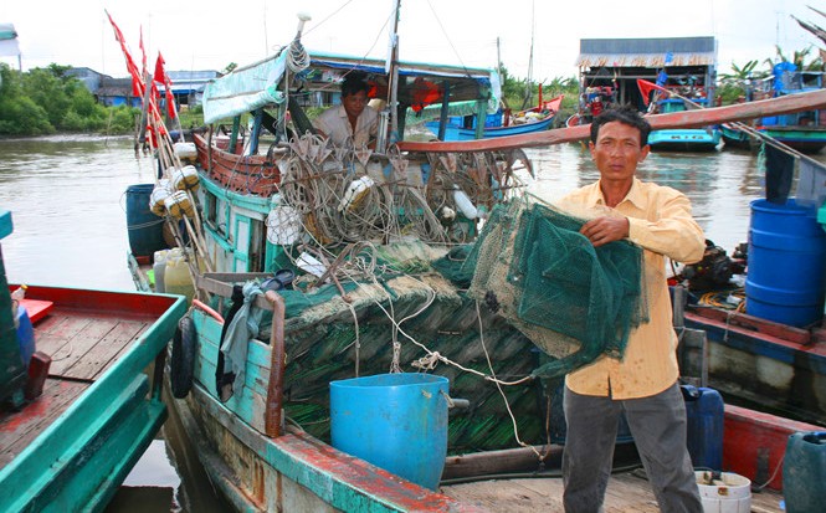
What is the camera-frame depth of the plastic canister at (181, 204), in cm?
709.0
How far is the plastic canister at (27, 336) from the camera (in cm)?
413.3
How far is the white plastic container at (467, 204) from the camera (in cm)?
575.0
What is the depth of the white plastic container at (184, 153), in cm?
791.4
